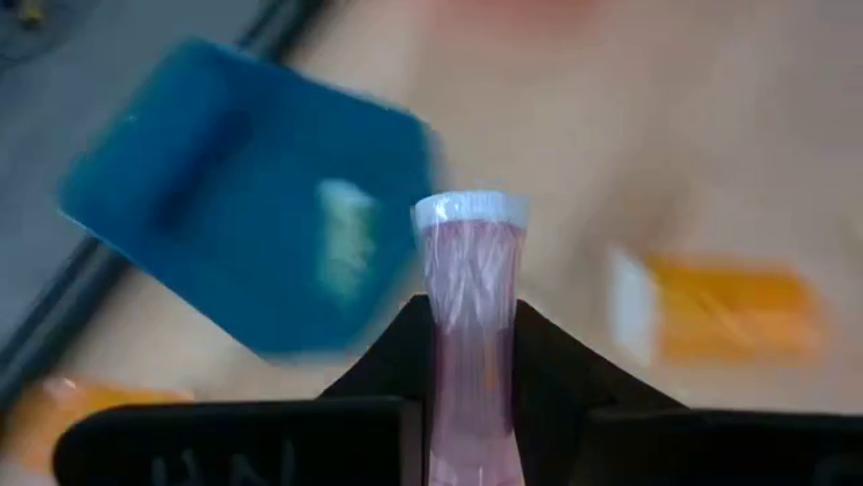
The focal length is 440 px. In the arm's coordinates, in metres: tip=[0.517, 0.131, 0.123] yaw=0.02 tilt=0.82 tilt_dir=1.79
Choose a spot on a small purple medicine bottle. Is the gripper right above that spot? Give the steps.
Small purple medicine bottle: pixel (472, 324)
Where the gripper would land: (475, 323)
Gap right in the picture ≈ 0.002 m
Gap up in the picture ≈ -0.006 m
Picture right, in the arm's axes = (cos(yaw), sin(yaw)) = (cos(0.02), sin(0.02)) = (1.000, 0.020)
Picture up, in the arm's axes = (-sin(yaw), cos(yaw)) = (-0.020, 1.000)
Move = gap right × picture right + gap up × picture up = 0.002 × (1.000, 0.020) + (-0.006) × (-0.020, 1.000) = (0.002, -0.006) m
Goal = tip + move = (0.517, 0.131) + (0.002, -0.006) = (0.519, 0.125) m
Length of the move = √(0.002² + (-0.006)²) = 0.006 m
Lined up (within 0.02 m)? 0.006 < 0.02, so yes
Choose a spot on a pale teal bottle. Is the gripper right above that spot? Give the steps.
Pale teal bottle: pixel (344, 243)
Where the gripper would land: (475, 323)
Gap right in the picture ≈ -0.089 m
Gap up in the picture ≈ 0.085 m
Picture right, in the arm's axes = (cos(yaw), sin(yaw)) = (cos(0.02), sin(0.02)) = (1.000, 0.020)
Picture up, in the arm's axes = (-sin(yaw), cos(yaw)) = (-0.020, 1.000)
Move = gap right × picture right + gap up × picture up = -0.089 × (1.000, 0.020) + 0.085 × (-0.020, 1.000) = (-0.091, 0.083) m
Goal = tip + move = (0.517, 0.131) + (-0.091, 0.083) = (0.426, 0.214) m
Length of the move = √((-0.091)² + 0.083²) = 0.123 m
Lined up (within 0.02 m)? 0.123 ≥ 0.02, so no
